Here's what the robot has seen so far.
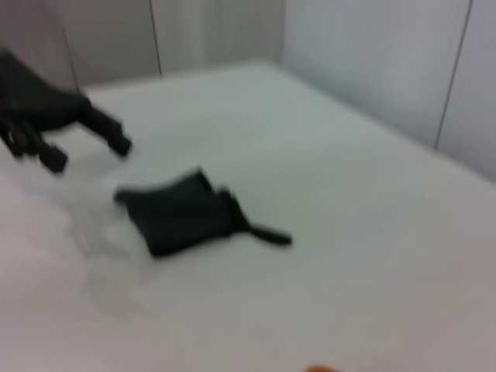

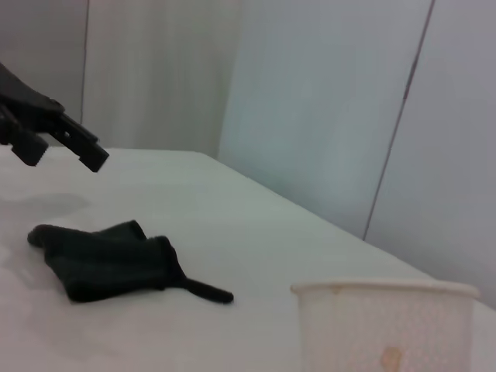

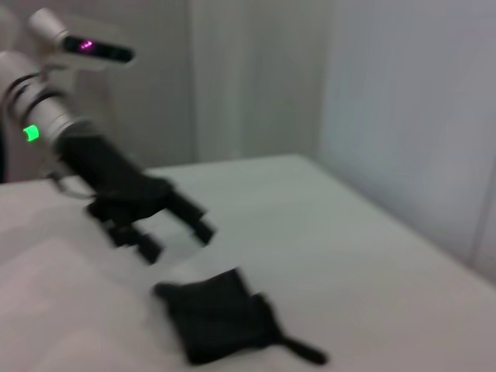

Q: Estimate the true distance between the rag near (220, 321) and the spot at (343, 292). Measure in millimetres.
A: 148 mm
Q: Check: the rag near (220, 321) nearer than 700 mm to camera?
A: yes
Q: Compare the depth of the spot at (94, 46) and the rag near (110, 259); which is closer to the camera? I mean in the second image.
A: the rag near (110, 259)
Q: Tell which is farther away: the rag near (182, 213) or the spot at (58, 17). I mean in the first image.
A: the spot at (58, 17)
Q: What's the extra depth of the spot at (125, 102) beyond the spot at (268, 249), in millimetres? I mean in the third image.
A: 1209 mm
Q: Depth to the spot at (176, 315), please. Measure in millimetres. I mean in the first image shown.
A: 351 mm
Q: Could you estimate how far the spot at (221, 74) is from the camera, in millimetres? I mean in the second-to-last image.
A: 1045 mm
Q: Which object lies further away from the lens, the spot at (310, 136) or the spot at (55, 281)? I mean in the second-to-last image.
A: the spot at (310, 136)
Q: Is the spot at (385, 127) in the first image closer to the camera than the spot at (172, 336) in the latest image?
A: no
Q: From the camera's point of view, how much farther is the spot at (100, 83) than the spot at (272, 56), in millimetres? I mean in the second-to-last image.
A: 831 mm
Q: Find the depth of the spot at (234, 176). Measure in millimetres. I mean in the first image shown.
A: 509 mm
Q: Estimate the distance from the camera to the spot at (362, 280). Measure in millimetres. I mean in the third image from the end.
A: 380 mm
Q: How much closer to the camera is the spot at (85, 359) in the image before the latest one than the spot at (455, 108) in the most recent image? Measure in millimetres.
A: 319 mm
